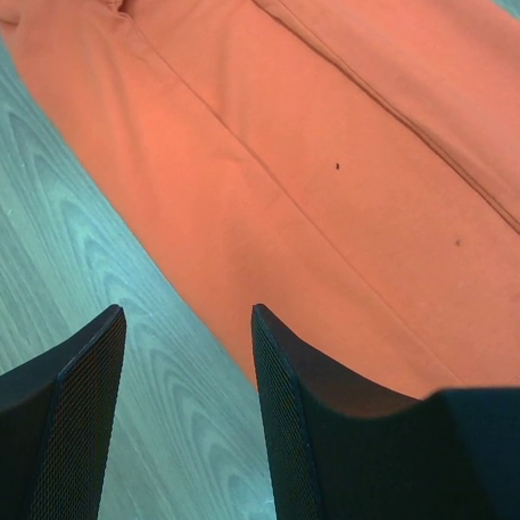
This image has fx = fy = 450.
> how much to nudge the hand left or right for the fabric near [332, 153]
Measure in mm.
Right by 86 mm.
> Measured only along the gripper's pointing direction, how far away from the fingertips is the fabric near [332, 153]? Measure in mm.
About 145 mm.
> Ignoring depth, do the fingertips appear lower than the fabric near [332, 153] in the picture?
Yes.
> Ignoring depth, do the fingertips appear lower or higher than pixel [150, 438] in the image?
Higher.
